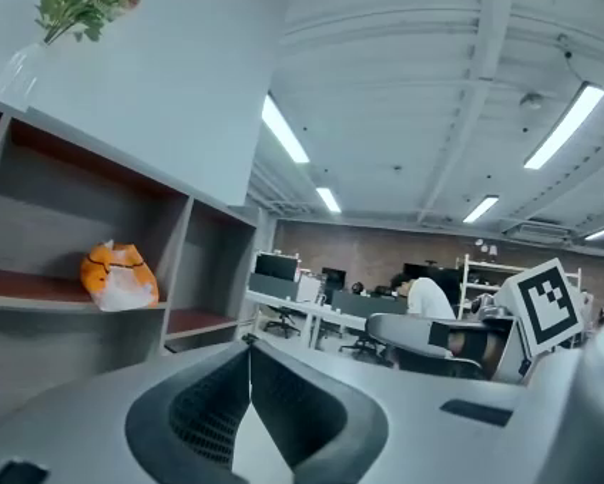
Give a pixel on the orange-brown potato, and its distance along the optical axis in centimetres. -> No orange-brown potato in this image.
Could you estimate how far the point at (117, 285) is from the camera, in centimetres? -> 22
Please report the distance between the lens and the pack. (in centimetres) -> 22
